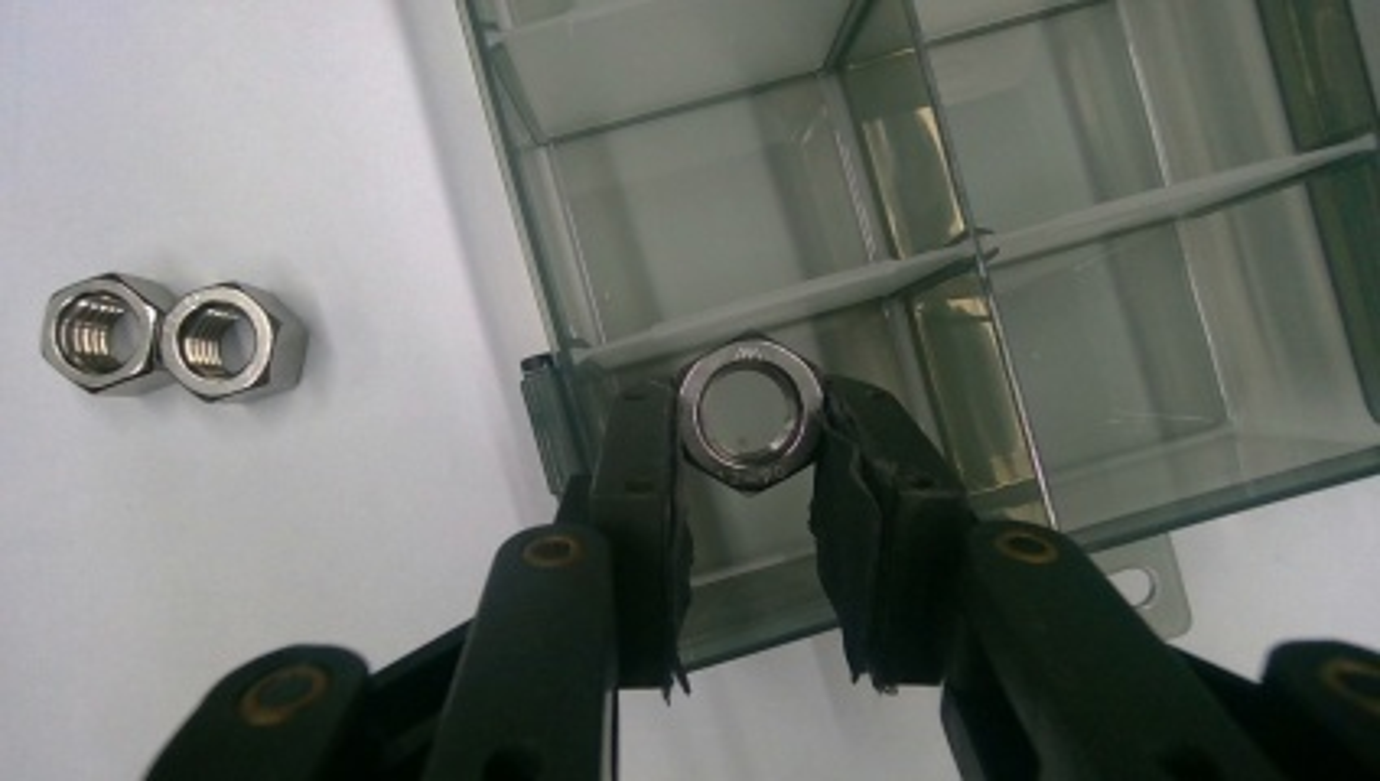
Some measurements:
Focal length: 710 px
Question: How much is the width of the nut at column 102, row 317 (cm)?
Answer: 2.1 centimetres.

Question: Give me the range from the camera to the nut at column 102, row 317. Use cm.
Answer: 13.8 centimetres.

